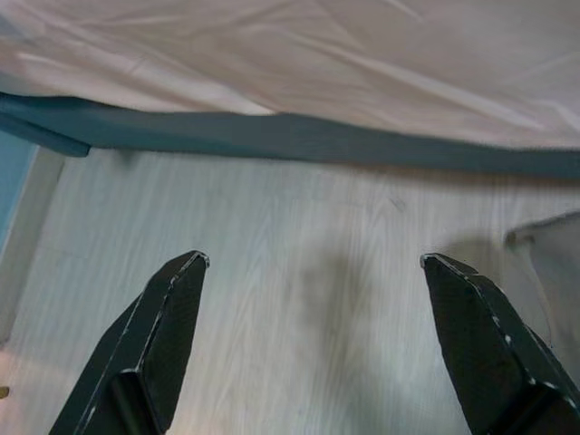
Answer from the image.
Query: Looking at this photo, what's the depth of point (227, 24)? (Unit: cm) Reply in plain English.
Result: 24 centimeters or so.
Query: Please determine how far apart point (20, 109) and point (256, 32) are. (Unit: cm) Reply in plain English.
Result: Roughly 45 centimeters.
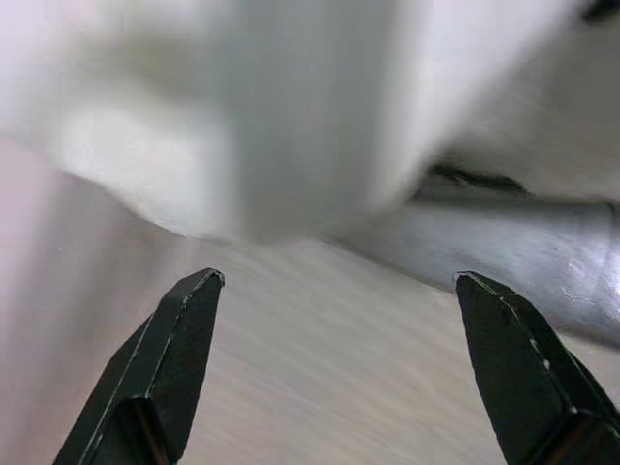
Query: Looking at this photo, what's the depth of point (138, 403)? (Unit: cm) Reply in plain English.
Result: 7 centimeters or so.
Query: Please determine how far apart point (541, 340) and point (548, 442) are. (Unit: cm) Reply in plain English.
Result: Roughly 2 centimeters.
